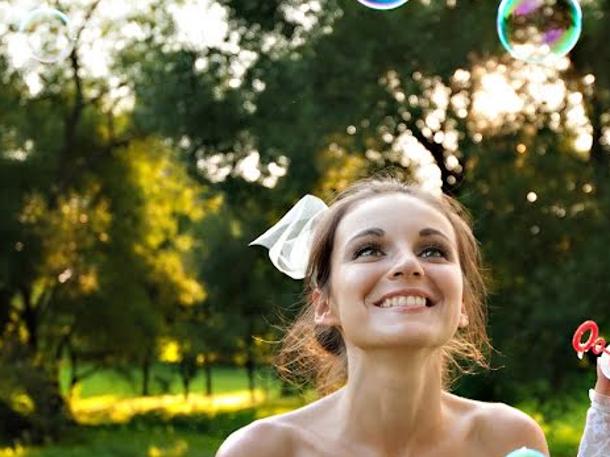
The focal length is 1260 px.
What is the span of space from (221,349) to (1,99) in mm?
6118

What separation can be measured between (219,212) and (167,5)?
3953 millimetres

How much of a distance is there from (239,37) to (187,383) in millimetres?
22380

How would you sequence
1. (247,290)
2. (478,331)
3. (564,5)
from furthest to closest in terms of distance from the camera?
(247,290) → (564,5) → (478,331)

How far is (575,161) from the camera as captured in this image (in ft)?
54.1

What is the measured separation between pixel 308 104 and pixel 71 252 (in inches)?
371

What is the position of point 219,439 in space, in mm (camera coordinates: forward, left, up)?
(25037, 1695, -4187)

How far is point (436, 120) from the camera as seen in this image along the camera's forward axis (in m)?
16.2

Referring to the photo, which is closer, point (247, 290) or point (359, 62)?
point (359, 62)

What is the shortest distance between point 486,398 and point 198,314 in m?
13.9

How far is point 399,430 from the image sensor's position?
3.09m

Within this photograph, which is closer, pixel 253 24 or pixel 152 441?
pixel 253 24

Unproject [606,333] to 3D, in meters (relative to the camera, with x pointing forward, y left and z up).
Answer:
(18.49, -4.51, -1.58)

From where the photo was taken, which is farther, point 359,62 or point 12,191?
point 12,191

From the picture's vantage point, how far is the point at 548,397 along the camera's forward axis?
51.1ft

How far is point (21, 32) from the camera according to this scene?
27.6 ft

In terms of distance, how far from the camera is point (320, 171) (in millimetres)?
16243

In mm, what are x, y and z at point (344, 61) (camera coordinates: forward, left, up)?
(15931, -503, 2111)

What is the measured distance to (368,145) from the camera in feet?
52.0

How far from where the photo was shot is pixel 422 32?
16.1m

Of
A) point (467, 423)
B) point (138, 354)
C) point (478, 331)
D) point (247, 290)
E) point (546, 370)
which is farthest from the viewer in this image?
point (138, 354)

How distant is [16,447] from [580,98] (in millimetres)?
10650

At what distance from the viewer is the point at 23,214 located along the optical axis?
2317 centimetres
